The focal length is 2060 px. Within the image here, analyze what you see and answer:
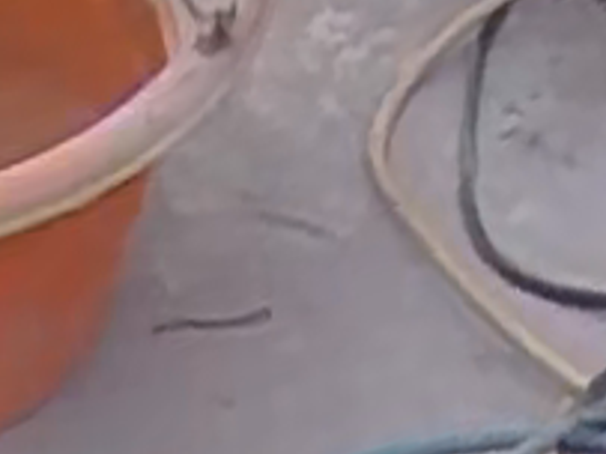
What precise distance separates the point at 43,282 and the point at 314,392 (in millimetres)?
141

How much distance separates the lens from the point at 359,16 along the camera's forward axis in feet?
2.908

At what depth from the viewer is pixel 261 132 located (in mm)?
829

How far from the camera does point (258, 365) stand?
2.402ft

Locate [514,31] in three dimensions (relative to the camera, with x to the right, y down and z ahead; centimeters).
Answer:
(9.0, -8.3, 86.8)

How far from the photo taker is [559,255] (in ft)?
2.600

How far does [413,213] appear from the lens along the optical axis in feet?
2.634

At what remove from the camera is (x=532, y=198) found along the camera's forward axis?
81.5 centimetres

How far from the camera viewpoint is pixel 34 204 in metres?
0.561

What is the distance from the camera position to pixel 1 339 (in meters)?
0.639

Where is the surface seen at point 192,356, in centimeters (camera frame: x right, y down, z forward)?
(-4.0, 4.6, 74.1)

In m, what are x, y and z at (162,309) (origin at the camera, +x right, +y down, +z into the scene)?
(-0.051, 0.030, 0.748)

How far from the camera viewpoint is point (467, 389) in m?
0.734
